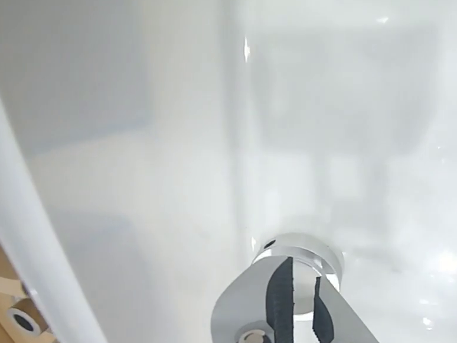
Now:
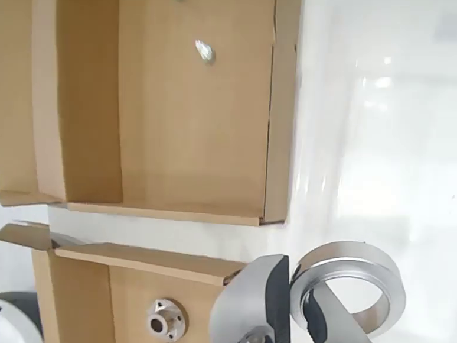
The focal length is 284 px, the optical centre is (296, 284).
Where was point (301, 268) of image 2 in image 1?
moved
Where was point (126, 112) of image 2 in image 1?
out of view
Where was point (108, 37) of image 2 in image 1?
out of view
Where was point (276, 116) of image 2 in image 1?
out of view
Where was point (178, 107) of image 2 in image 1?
out of view
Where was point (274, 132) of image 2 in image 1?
out of view
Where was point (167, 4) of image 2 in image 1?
out of view
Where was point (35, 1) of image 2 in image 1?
out of view
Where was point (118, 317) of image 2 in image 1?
out of view
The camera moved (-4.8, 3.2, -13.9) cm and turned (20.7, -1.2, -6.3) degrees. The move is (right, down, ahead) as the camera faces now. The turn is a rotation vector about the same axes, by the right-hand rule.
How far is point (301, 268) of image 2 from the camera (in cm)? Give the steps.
Match in image 1: it moved, so can't triangulate
Depth ≈ 13.2 cm
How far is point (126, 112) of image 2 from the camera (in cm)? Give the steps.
Match in image 1: out of view, so can't triangulate
Depth ≈ 30.2 cm
